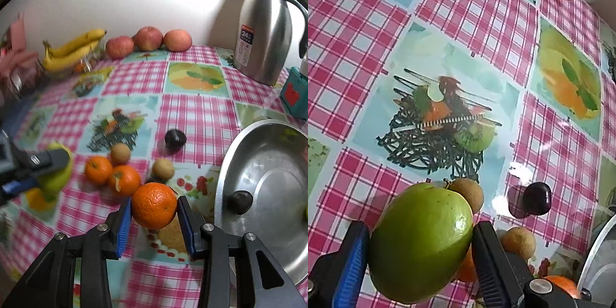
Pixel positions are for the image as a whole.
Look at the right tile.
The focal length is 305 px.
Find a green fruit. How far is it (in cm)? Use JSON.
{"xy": [422, 243], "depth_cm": 10.4}
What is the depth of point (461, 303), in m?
0.194
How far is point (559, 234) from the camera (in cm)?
24.5
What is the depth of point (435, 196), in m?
0.114
